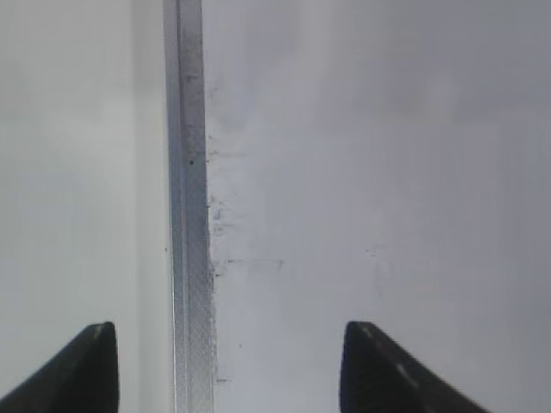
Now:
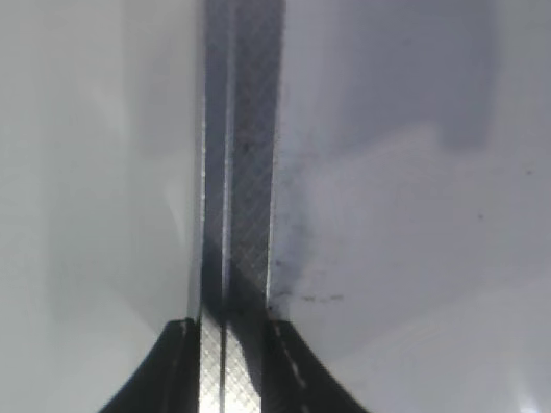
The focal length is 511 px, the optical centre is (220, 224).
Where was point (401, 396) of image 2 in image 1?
[282, 213]
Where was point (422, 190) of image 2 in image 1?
[275, 105]
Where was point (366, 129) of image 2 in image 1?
[245, 78]
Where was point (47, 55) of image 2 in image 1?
[107, 54]
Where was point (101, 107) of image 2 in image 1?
[129, 74]
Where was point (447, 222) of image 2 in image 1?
[289, 119]
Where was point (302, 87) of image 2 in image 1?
[215, 62]
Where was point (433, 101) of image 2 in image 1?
[273, 65]
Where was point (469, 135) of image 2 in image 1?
[291, 79]
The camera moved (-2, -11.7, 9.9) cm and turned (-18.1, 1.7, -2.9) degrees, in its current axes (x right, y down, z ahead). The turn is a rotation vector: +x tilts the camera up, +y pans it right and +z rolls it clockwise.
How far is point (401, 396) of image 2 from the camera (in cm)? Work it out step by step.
In image 1: (282, 213)
Lens distortion: small
Without the rotation = (282, 213) rotated by (18.1, -1.7, 2.9) degrees = (274, 48)
Parallax in y = 48 - 396 = -348 px
Pixels from centre = 48 - 224 = -176 px
Depth = (focal length × move down - pixels from centre × move ahead) / parallax = (511 × (-11.7) - (-176) × 9.9) / (-348) = (-5978.7 - (-1742.4)) / (-348) = -4236.3 / (-348) = 12.2 cm
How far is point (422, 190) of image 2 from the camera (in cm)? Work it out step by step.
In image 1: (275, 105)
Lens distortion: small
Without the rotation = (275, 105) rotated by (18.1, -1.7, 2.9) degrees = (277, -82)
Parallax in y = -82 - 190 = -272 px
Pixels from centre = -82 - 224 = -306 px
Depth = (focal length × move down - pixels from centre × move ahead) / parallax = (511 × (-11.7) - (-306) × 9.9) / (-272) = (-5978.7 - (-3029.4)) / (-272) = -2949.3 / (-272) = 10.8 cm
